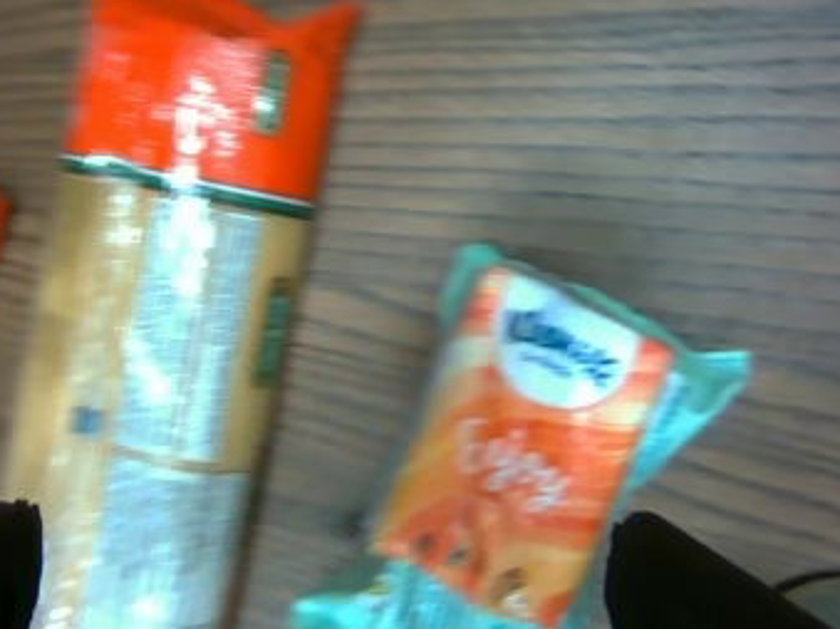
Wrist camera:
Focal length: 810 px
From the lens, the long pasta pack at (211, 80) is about 23.0 cm away.
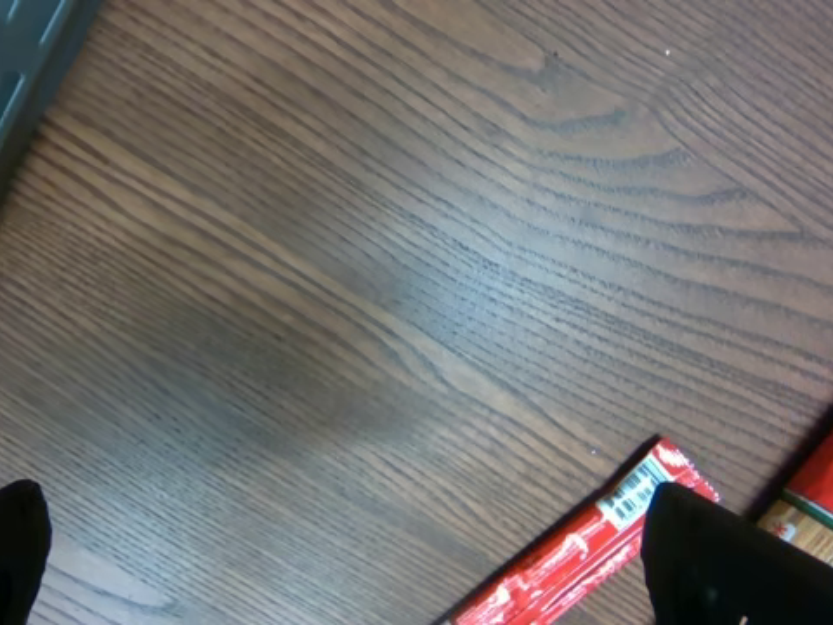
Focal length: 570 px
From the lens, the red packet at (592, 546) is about 24.2 cm away.
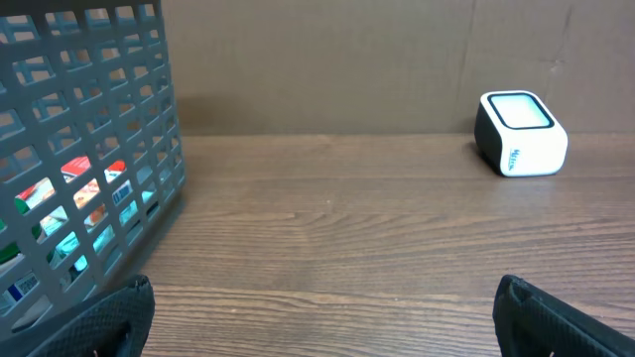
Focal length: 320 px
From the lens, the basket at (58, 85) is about 21.8 cm away.
